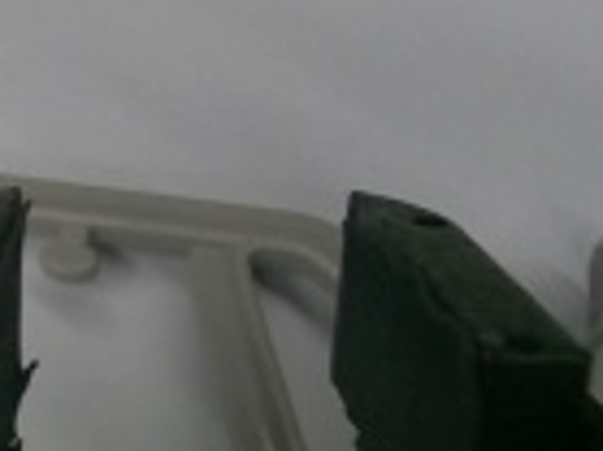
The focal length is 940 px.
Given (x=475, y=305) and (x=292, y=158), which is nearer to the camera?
(x=475, y=305)

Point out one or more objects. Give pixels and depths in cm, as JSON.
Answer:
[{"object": "short cross strut", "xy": [271, 392], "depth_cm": 16.7}]

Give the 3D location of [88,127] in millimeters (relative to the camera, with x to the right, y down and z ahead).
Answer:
(-41, -19, 178)

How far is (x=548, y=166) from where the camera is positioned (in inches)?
7.52

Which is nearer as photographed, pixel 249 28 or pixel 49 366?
pixel 49 366

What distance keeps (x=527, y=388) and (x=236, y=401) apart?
9.3 centimetres

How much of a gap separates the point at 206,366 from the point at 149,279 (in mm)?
19

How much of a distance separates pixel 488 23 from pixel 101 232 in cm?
8.9

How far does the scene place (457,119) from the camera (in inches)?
7.54

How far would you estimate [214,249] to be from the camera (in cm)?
17.4

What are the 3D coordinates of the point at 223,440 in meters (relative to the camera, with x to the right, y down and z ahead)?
(-0.014, 0.037, 0.163)

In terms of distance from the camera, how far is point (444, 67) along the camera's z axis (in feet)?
0.64

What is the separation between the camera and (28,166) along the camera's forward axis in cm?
17.4

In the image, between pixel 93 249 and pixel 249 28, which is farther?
pixel 249 28

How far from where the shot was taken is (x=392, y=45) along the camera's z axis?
7.70 inches

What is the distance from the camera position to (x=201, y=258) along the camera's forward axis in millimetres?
173

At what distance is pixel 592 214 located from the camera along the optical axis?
0.19 m

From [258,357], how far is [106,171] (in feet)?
0.15
